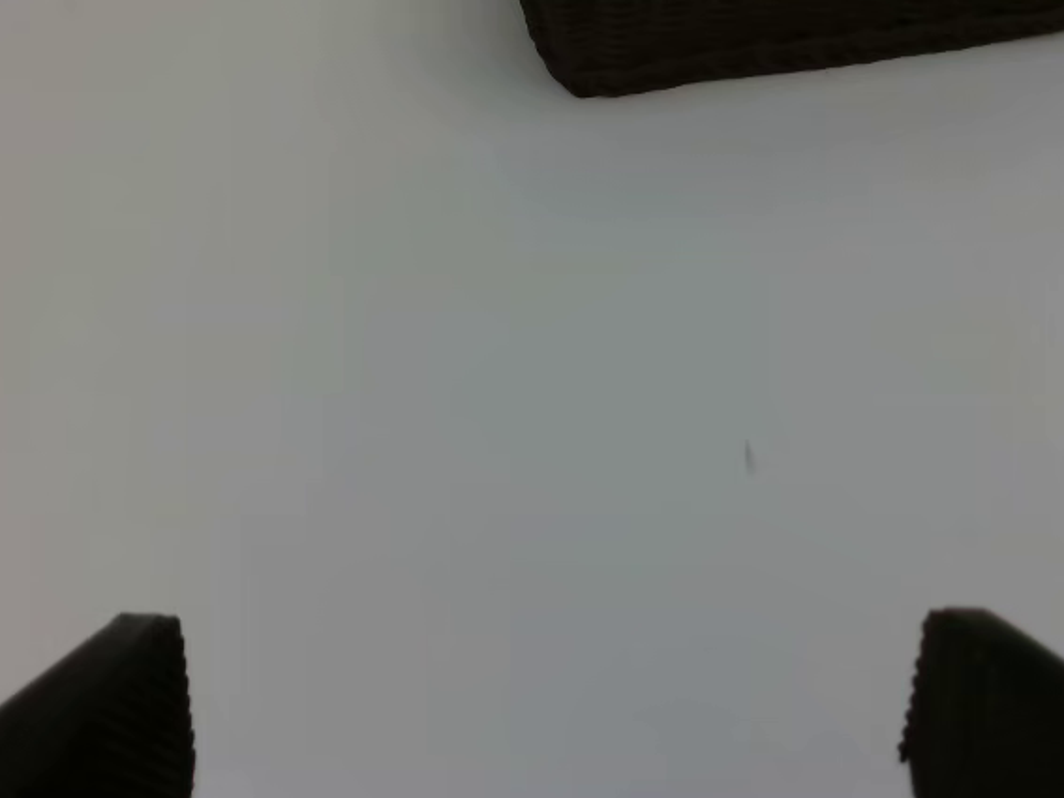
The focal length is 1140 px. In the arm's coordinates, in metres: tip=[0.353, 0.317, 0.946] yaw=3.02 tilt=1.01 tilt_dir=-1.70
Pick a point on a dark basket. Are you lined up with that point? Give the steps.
Dark basket: at (642, 2)
Where the gripper would land if lowered straight down: below the image
Gap right in the image ≈ 0.049 m
Gap up in the image ≈ 0.328 m
Image right, in the arm's axes = (cos(yaw), sin(yaw)) = (cos(3.02), sin(3.02)) = (-0.993, 0.121)
Image up, in the arm's axes = (-sin(yaw), cos(yaw)) = (-0.121, -0.993)
Move = gap right × image right + gap up × image up = 0.049 × (-0.993, 0.121) + 0.328 × (-0.121, -0.993) = (-0.088, -0.320) m
Target = tip + move = (0.353, 0.317) + (-0.088, -0.320) = (0.265, -0.003) m
Length of the move = √((-0.088)² + (-0.320)²) = 0.332 m
Lined up (within 0.02 m)? 0.332 ≥ 0.02, so no
